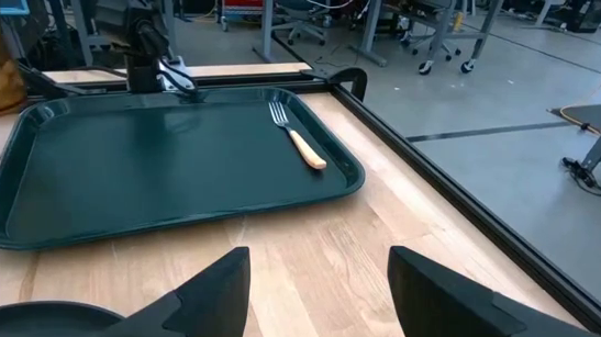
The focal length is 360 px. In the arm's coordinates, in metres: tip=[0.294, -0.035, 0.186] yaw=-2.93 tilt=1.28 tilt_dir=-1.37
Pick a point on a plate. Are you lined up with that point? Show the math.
Plate: pixel (30, 318)
Where the gripper would land if it went straight down: below the picture
Offset right in the picture ≈ -0.200 m
Offset up in the picture ≈ 0.084 m
Picture right, in the arm's axes = (cos(yaw), sin(yaw)) = (cos(-2.93), sin(-2.93)) = (-0.978, -0.210)
Picture up, in the arm's axes = (-sin(yaw), cos(yaw)) = (0.210, -0.978)
Move = offset right · picture right + offset up · picture up = -0.200 · (-0.978, -0.210) + 0.084 · (0.210, -0.978) = (0.213, -0.040) m
Goal = tip + move = (0.294, -0.035) + (0.213, -0.040) = (0.507, -0.075) m
Distance to move = √(0.213² + (-0.040)²) = 0.217 m
Lined up (within 0.02 m)? 0.217 ≥ 0.02, so no
